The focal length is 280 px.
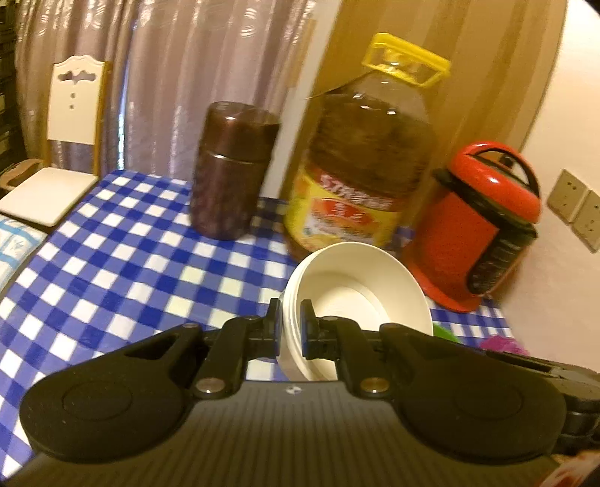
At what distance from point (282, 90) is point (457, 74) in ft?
3.006

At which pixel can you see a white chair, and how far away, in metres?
(71,109), 0.844 metres

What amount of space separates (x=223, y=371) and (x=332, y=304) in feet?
0.487

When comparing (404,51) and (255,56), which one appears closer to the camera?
(404,51)

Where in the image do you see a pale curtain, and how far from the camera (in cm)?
(210, 56), 106.1 cm

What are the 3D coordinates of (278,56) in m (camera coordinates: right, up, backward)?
(-0.069, 0.821, -1.077)

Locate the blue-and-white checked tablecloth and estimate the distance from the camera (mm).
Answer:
(124,270), 323 mm

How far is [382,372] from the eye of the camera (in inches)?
2.58

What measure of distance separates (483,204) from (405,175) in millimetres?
148

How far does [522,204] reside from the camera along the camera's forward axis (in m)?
0.330

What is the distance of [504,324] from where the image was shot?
0.449 metres

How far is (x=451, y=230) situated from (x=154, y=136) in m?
1.398

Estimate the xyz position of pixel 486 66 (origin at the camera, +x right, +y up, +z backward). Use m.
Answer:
(0.383, 0.338, -0.376)

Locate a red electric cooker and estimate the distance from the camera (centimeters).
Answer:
[484, 229], 35.2 centimeters

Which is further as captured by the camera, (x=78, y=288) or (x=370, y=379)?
(x=78, y=288)

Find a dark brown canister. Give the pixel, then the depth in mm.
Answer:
(233,176), 378 mm

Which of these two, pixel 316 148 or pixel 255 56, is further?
pixel 255 56

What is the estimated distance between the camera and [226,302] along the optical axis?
13.57 inches

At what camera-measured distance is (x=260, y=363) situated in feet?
0.952

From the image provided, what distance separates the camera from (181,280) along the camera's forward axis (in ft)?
1.139

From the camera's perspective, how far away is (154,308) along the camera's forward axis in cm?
30.0

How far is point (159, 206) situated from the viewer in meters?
0.447
